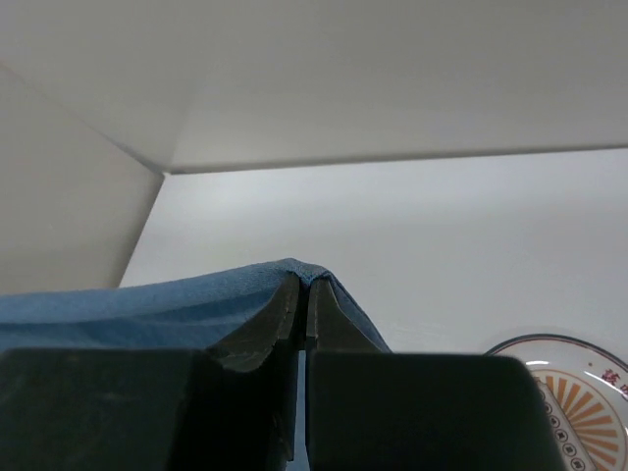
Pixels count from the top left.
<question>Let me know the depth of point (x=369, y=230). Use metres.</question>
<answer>0.624 m</answer>
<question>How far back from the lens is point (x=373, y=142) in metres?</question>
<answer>0.632 m</answer>
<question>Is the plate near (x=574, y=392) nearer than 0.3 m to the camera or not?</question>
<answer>Nope</answer>
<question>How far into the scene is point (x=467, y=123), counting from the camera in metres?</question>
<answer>0.541 m</answer>
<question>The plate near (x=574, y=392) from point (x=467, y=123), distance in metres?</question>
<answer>0.362 m</answer>
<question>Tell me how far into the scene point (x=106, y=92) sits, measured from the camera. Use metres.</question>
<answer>0.655 m</answer>
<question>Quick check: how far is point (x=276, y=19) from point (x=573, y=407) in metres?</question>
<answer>0.550 m</answer>
